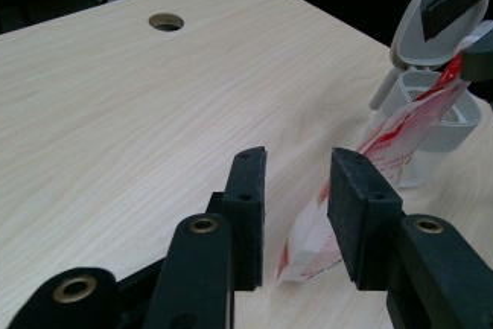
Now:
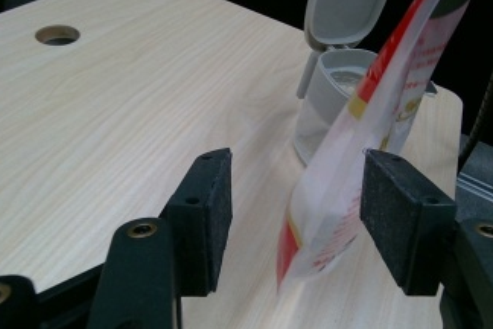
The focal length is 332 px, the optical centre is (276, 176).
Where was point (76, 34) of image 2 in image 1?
[181, 22]
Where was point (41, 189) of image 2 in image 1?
[142, 152]
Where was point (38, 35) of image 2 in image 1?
[150, 20]
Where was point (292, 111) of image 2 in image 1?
[363, 120]
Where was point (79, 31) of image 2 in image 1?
[184, 20]
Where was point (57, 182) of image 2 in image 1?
[154, 148]
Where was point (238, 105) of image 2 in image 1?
[312, 107]
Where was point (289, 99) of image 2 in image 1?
[361, 108]
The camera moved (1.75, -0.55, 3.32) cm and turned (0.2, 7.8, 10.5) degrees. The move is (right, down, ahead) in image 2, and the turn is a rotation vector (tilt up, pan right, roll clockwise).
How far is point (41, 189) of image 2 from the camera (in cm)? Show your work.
Match in image 1: (142, 152)
Lens distortion: small
With the camera's turn undone = (142, 152) rotated by (-0.2, -7.8, -10.5) degrees = (84, 182)
Disparity in x = 84 − 41 = 43 px
Pixels from centre = 84 − 276 = -192 px
Depth = (focal length × move right − pixels from centre × move ahead) / disparity = (332 × 1.75 − (-192) × 3.32) / 43 = (581 − (-637.44)) / 43 = 1218.44 / 43 = 28.3 cm
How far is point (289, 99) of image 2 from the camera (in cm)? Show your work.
Match in image 1: (361, 108)
Lens distortion: small
With the camera's turn undone = (361, 108) rotated by (-0.2, -7.8, -10.5) degrees = (301, 101)
Disparity in x = 301 − 289 = 12 px
Pixels from centre = 301 − 276 = 25 px
Depth = (focal length × move right − pixels from centre × move ahead) / disparity = (332 × 1.75 − 25 × 3.32) / 12 = (581 − 83) / 12 = 498 / 12 = 41.5 cm
